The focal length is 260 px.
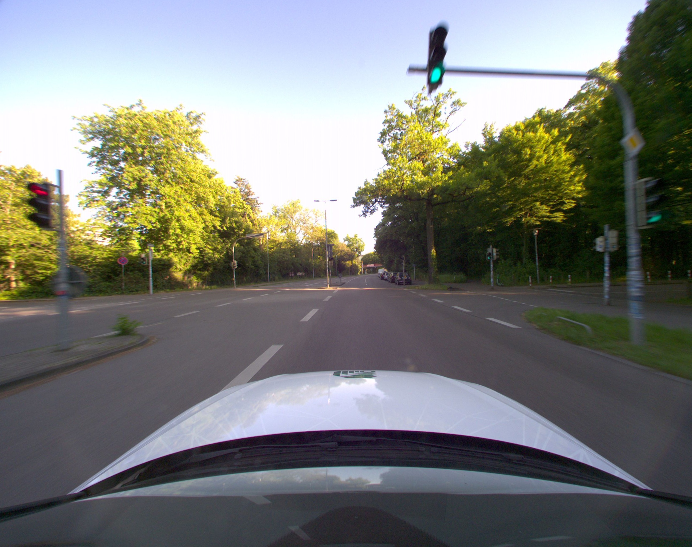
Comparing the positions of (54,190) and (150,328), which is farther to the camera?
(150,328)

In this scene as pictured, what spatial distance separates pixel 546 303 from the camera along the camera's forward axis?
11512mm

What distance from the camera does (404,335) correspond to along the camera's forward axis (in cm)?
629

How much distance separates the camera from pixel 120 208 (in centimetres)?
2195

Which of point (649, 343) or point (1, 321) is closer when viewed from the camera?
point (649, 343)

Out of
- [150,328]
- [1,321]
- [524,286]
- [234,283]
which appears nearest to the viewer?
[150,328]

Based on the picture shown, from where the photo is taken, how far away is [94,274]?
19923 mm

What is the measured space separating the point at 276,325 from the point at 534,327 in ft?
23.8

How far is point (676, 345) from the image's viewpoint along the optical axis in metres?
4.83

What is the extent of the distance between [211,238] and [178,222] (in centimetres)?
451

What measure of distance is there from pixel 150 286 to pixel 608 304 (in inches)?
1081

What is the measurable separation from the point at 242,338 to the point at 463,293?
13840mm

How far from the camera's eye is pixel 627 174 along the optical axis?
16.3 feet

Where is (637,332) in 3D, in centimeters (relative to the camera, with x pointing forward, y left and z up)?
(523, -579, -121)

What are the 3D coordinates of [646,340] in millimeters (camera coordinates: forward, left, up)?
(5103, -5823, -1325)

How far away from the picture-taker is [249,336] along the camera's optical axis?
21.1 ft

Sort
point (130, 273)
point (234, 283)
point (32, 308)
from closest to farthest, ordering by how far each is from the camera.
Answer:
point (32, 308)
point (130, 273)
point (234, 283)

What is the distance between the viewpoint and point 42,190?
481 cm

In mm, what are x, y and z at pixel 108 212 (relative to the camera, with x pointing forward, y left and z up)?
(21888, 20487, 4981)

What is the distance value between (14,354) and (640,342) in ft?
38.9

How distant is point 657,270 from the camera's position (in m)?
21.5

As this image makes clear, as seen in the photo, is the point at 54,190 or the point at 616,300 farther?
the point at 616,300

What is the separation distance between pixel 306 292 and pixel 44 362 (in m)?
16.2
